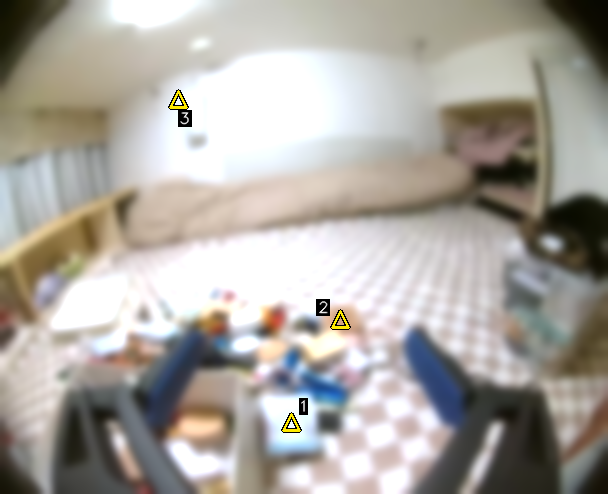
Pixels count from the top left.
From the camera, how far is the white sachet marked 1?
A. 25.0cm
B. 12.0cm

A

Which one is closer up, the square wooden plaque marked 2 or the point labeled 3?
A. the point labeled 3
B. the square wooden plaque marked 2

B

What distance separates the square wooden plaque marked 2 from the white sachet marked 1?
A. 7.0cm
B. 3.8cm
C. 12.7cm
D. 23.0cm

D

